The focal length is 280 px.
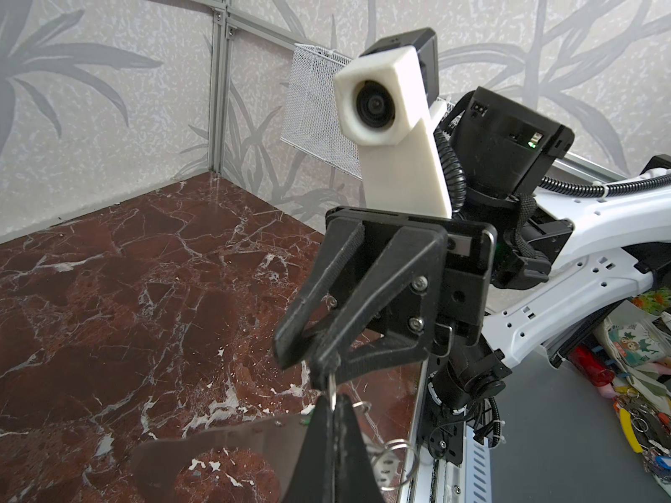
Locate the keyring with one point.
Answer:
[391,464]

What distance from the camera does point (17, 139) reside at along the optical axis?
0.454 m

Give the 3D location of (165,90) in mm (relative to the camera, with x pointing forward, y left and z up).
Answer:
(642, 391, 345)

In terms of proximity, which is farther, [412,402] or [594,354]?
[594,354]

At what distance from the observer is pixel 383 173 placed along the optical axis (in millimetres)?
159

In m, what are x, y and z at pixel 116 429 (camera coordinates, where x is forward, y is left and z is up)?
(0.333, 0.259, -0.196)

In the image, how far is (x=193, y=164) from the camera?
0.812m

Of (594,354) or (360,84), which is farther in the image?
(594,354)

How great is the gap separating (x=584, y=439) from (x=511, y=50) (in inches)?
26.97

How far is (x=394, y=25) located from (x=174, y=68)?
49.1 centimetres

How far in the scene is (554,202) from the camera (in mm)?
267

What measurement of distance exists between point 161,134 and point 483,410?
88.1 cm

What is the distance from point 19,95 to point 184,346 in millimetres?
446

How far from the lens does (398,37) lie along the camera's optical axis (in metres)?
0.123

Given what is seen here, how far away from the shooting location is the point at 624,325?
2.220ft

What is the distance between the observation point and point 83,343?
0.387m

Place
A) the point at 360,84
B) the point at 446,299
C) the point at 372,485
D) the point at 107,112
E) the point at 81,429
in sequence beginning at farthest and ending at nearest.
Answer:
1. the point at 107,112
2. the point at 81,429
3. the point at 446,299
4. the point at 360,84
5. the point at 372,485

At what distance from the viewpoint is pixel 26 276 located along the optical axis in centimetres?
43.0
